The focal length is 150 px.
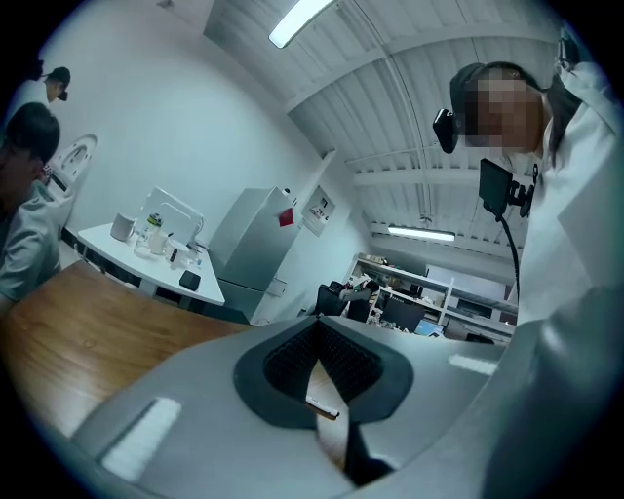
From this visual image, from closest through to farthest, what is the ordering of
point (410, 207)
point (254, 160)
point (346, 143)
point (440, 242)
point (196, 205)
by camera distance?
point (196, 205) < point (254, 160) < point (346, 143) < point (410, 207) < point (440, 242)

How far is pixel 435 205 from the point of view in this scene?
6.759ft

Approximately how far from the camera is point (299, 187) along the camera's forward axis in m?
1.997

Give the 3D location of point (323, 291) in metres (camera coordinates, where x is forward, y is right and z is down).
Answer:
(2.149, 0.137, 0.665)

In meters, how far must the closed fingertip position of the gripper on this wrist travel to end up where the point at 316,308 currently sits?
2.179

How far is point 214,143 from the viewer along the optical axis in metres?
1.172

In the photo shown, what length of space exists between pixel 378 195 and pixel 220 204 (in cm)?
268.8

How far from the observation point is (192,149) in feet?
3.424

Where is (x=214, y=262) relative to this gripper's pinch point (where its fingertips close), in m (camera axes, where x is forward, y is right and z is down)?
(0.976, -0.842, 0.072)

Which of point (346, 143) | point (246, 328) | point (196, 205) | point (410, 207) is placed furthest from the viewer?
point (410, 207)

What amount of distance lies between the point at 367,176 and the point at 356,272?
2058 millimetres

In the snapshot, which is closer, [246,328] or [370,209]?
[246,328]

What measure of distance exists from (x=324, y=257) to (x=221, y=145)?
2.047 metres

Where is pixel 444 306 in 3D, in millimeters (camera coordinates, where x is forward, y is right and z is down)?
(1867, 2150, 976)

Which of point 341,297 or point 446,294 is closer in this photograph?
point 341,297

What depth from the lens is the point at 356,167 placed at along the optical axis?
2319 mm

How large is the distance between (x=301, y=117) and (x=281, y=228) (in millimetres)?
1832

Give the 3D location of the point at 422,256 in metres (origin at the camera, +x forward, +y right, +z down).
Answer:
(2.980, 2.533, 0.213)

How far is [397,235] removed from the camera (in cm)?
356.5

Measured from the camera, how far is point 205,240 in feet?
4.286

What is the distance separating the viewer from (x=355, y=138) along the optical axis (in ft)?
5.932

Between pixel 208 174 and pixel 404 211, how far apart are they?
3242mm

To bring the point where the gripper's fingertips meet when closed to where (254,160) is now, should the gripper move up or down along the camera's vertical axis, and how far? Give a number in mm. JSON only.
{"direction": "up", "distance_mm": 1078}

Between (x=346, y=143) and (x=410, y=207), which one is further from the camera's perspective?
(x=410, y=207)

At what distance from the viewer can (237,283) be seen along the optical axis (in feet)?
3.605

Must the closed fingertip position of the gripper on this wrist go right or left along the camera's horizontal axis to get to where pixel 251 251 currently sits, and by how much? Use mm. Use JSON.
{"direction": "left", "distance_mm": 513}

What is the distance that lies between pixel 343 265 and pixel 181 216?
9.366 ft
